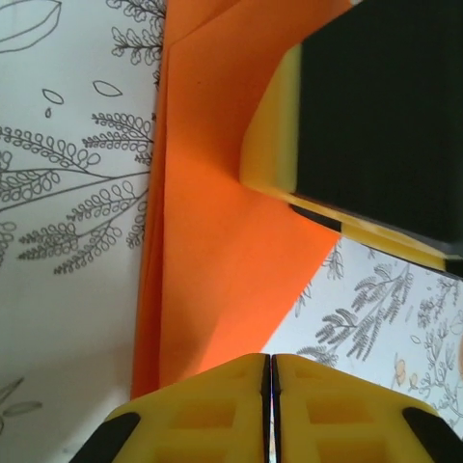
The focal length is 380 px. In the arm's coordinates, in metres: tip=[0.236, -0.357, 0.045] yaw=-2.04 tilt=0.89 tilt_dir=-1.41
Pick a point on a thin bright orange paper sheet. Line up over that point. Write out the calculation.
Thin bright orange paper sheet: at (232, 265)
Going straight down, the gripper lands at: (205, 347)
Gap right in the picture: about 0.011 m
Gap up in the picture: about 0.025 m
Picture right, in the arm's axes = (cos(yaw), sin(yaw)) = (cos(-2.04), sin(-2.04)) = (-0.452, -0.892)
Picture up, in the arm's axes = (-sin(yaw), cos(yaw)) = (0.892, -0.452)
Move = gap right * picture right + gap up * picture up = 0.011 * (-0.452, -0.892) + 0.025 * (0.892, -0.452) = (0.017, -0.021) m
New position = tip + move = (0.236, -0.357) + (0.017, -0.021) = (0.253, -0.378) m
Length of the move = sqrt(0.017^2 + (-0.021)^2) = 0.027 m
Lined up to begin with (within 0.02 m)? 0.027 >= 0.02, so no
